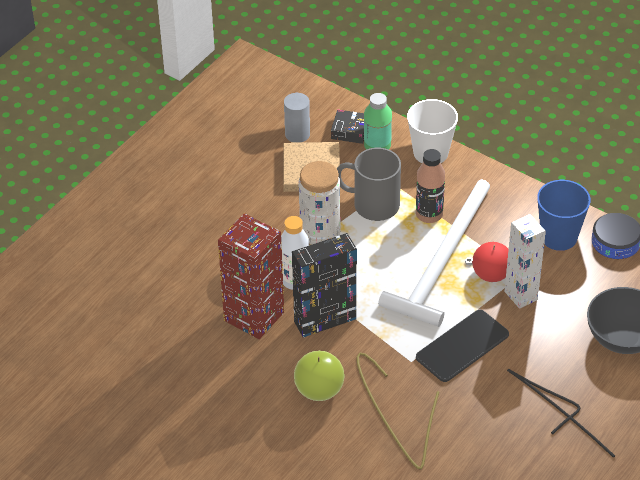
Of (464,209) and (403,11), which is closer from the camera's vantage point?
(464,209)

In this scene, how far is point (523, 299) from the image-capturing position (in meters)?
3.109

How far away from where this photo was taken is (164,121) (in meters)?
3.440

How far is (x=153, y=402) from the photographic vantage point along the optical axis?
299.7 cm

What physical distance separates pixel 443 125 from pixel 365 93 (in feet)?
4.688

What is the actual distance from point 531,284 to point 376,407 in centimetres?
34.6

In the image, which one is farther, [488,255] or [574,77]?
[574,77]

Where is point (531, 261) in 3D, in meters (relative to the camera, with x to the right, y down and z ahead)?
(0.349, 0.035, 3.044)

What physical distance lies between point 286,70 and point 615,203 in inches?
49.99

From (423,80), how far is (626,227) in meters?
1.677

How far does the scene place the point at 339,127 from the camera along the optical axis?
3.387 meters

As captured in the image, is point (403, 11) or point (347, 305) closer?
point (347, 305)

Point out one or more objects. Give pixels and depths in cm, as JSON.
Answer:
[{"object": "jar", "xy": [319, 201], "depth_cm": 313.4}, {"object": "box", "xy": [348, 126], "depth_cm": 338.9}]

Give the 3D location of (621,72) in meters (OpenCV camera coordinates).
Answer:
(0.787, -0.437, 4.818)

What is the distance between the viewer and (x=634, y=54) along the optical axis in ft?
15.961

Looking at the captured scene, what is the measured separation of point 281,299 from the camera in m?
3.089

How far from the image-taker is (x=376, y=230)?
10.654ft

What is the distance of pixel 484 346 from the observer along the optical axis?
3057 mm
